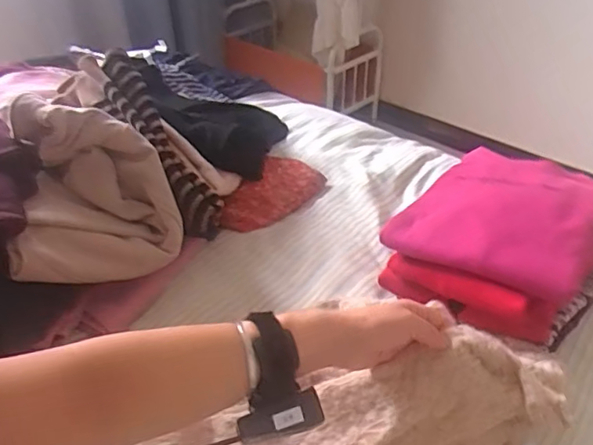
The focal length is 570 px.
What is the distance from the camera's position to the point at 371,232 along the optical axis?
87.9 cm

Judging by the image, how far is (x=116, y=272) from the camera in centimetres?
71.4

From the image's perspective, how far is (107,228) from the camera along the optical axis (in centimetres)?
73.2

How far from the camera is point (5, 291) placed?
26.07 inches

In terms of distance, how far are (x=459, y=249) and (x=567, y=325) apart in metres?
0.180

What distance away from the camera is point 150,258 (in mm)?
732

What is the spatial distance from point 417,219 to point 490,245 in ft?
0.339

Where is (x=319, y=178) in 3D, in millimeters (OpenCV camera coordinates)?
(39, -76, 969)

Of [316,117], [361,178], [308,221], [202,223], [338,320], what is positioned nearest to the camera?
[338,320]

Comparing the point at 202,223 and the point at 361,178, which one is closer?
the point at 202,223

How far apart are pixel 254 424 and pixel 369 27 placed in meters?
2.027

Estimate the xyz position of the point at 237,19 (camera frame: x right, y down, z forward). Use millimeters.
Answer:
(-247, -854, 2397)

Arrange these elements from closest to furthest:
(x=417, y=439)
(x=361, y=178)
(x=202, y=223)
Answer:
(x=417, y=439) < (x=202, y=223) < (x=361, y=178)

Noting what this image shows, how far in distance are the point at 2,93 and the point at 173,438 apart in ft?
2.083

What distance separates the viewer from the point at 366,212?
92.4cm

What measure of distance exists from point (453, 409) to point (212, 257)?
1.413 ft

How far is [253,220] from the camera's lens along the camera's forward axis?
0.894 meters

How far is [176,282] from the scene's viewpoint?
0.811 m

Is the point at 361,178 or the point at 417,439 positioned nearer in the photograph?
the point at 417,439

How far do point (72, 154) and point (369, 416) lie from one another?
48.9 cm

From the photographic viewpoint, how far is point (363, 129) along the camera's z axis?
1.183 metres

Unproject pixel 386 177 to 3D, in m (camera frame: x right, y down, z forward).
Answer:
(0.159, -0.080, 0.996)

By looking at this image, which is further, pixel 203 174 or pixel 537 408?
pixel 203 174
